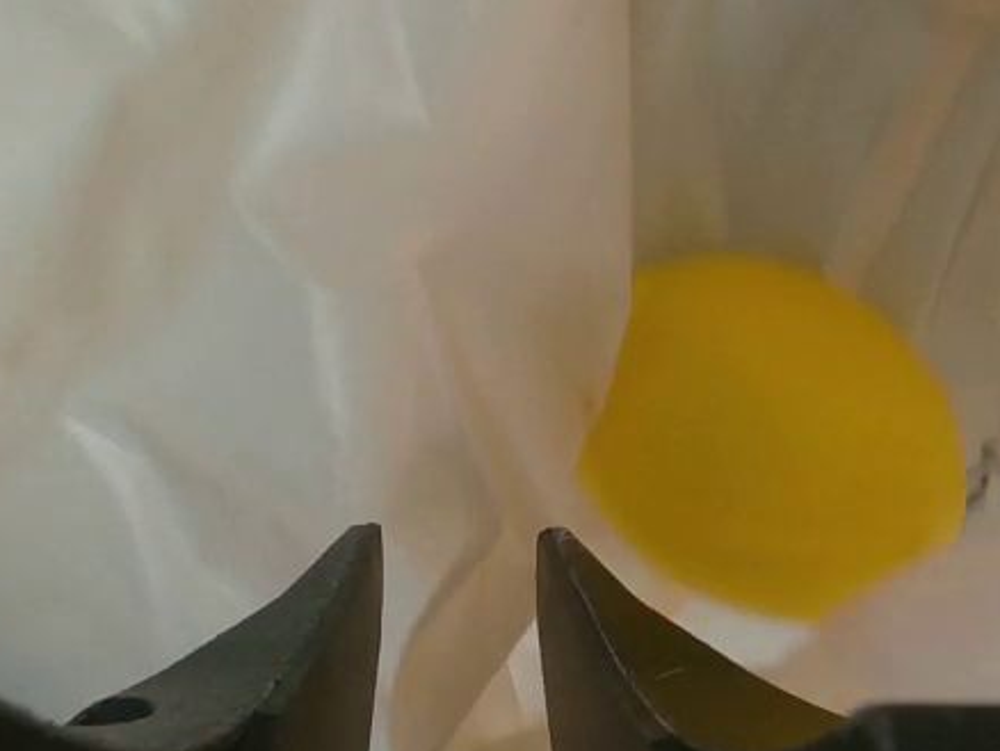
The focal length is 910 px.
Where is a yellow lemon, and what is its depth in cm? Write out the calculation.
Pixel: (770, 455)
Opposite edges: (737, 604), (833, 287)
Apparent size = √((833 - 737)² + (604 - 287)²) = 331 px
Real size ≈ 6.2 cm
Depth = focal length × real size / apparent size = 910 × 6.2 / 331 = 17.0 cm
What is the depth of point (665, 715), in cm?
7.3
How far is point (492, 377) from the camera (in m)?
0.18
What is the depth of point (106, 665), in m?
0.20
